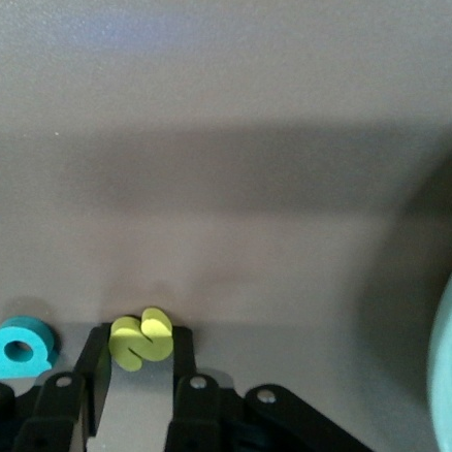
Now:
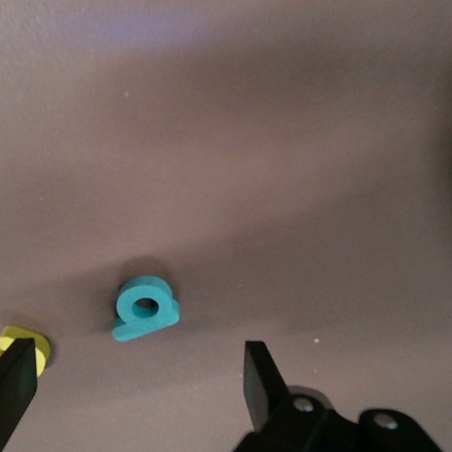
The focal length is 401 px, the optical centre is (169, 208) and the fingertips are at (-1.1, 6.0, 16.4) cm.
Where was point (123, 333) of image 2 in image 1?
out of view
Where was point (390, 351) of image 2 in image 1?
out of view
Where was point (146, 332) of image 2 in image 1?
[13, 376]
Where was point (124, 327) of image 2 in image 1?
out of view
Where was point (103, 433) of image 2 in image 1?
out of view
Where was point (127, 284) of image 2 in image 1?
[8, 321]
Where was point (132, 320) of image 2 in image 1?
[2, 360]
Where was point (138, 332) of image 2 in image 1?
[5, 374]
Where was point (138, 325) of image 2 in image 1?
[7, 367]
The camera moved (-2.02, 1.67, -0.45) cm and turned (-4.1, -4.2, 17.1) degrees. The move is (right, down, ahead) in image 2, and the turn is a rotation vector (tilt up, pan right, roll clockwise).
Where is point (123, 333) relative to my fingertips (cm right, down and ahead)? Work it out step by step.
Match in image 1: out of view, so can't triangulate
Depth by eye ≈ 17.8 cm
Right of the camera = (x - centre x) · depth / focal length = (123 - 169) · 17.8 / 401 = -2.0 cm
Down from the camera = (y - centre y) · depth / focal length = (333 - 208) · 17.8 / 401 = 5.5 cm
Offset = (right, down, depth) - fingertips = (-2.0, 5.5, 17.8) - (-1.1, 6.0, 16.4) = (-0.9, -0.5, 1.4) cm
Is that point where the fingertips would close? maybe
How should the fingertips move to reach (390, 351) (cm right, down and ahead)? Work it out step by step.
Match in image 1: out of view, so can't triangulate
Depth by eye ≈ 18.5 cm
Right of the camera = (x - centre x) · depth / focal length = (390 - 169) · 18.5 / 401 = 10.2 cm
Down from the camera = (y - centre y) · depth / focal length = (351 - 208) · 18.5 / 401 = 6.6 cm
Offset = (right, down, depth) - fingertips = (10.2, 6.6, 18.5) - (-1.1, 6.0, 16.4) = (11.3, 0.6, 2.1) cm
Is that point where the fingertips would close? no
